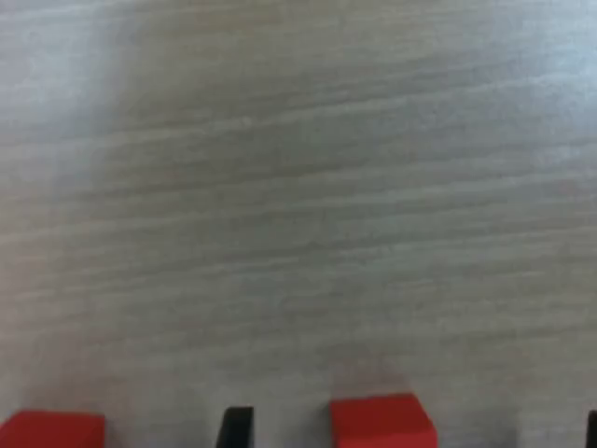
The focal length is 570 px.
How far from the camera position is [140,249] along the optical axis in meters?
0.165

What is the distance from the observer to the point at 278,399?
0.555 ft

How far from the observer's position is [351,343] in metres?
0.168

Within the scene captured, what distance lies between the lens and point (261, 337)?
16.7 centimetres

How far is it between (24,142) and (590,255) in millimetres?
164

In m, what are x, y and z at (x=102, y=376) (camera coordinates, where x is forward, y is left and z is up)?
(0.168, 0.057, -0.044)

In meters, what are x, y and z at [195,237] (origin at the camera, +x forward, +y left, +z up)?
(0.164, 0.029, -0.003)

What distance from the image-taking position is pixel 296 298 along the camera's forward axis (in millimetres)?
167

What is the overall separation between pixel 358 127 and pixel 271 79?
0.028m

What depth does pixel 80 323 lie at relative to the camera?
16.6cm

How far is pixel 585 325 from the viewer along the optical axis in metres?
0.169

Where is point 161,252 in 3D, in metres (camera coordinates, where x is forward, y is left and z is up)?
(0.165, 0.039, -0.008)

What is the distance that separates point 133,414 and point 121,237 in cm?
5.2

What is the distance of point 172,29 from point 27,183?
0.059 m

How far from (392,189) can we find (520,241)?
4.0cm

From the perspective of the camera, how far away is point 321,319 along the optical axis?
0.167 meters

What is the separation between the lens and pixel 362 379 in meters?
0.169

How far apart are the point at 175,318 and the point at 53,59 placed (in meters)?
0.080
